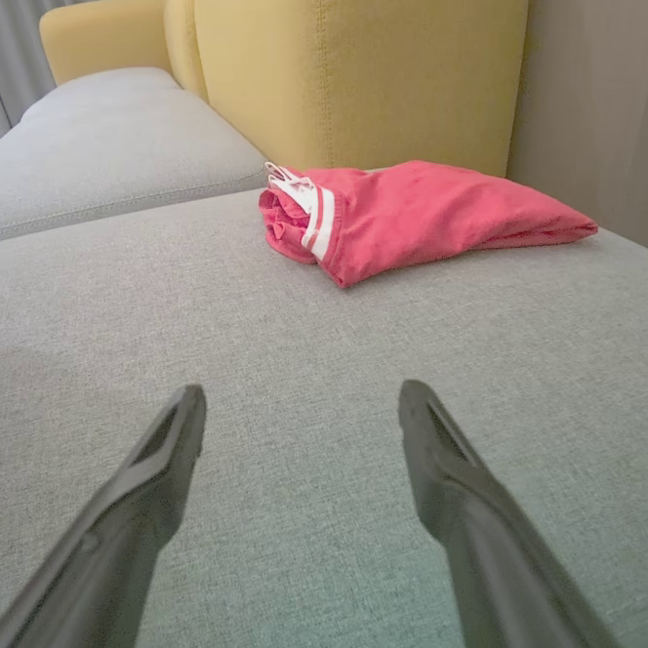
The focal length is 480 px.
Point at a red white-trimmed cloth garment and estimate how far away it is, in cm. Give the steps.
Pixel: (361, 222)
Endpoints: (266, 226), (593, 221)
Apparent span = sqrt((593 - 266)^2 + (226 - 221)^2) = 327 px
True span ≈ 22.1 cm
Distance = focal length * true span / apparent span = 480 * 22.1 / 327 = 32.4 cm
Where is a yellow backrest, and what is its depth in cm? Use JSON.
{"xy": [353, 63], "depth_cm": 57.5}
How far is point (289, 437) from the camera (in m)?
0.209
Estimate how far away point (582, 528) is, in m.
0.176
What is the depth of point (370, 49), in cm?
56.8
